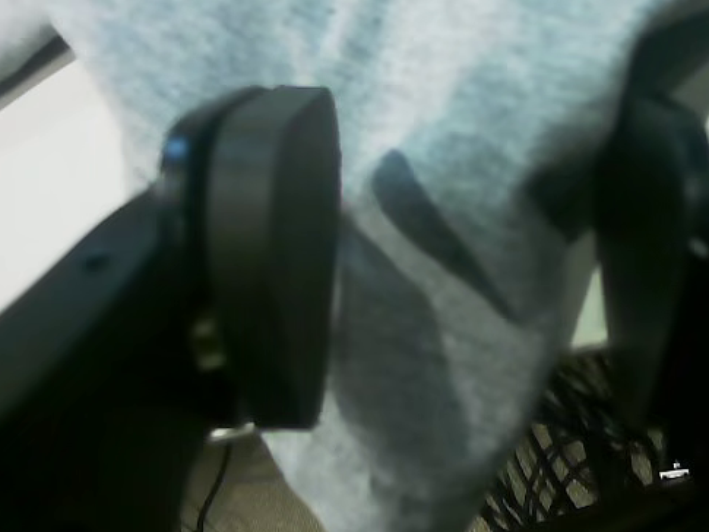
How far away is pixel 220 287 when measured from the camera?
8.7cm

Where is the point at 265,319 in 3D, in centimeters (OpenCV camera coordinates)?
(-0.9, 0.5, 8.8)

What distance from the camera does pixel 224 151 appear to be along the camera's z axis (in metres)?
0.09

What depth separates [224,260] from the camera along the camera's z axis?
8.6 cm

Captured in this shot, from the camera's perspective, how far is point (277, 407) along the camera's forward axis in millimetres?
94

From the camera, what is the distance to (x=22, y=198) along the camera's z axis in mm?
217

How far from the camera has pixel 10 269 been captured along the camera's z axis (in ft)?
0.71

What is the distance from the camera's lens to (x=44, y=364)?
7.0cm

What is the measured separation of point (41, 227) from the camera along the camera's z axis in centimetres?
21.1

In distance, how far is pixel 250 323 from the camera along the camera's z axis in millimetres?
88
